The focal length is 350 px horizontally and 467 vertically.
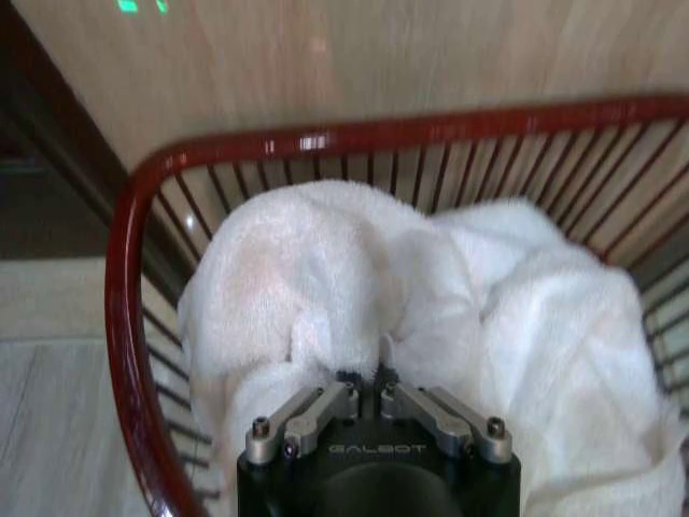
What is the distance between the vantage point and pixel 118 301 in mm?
197

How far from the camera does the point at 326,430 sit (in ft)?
0.454

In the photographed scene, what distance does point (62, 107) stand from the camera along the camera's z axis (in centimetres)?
23.7

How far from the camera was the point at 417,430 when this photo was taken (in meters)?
0.139
